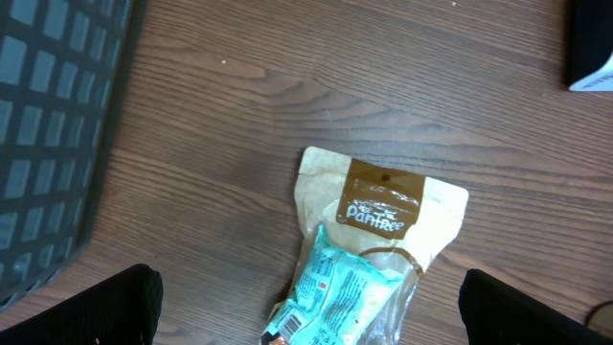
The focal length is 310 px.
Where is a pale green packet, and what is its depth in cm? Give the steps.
Location: (335, 302)
Endpoints: (297, 283), (366, 327)
Apparent size = √((366 - 297)² + (327 - 283)²) = 82 px
Real size ≈ 7.1 cm
Distance = focal length × real size / apparent size = 310 × 7.1 / 82 = 26.8 cm
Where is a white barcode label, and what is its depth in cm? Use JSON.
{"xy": [290, 324], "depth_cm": 28.4}
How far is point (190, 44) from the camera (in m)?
0.319
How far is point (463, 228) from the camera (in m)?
0.318
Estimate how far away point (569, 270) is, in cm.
31.6
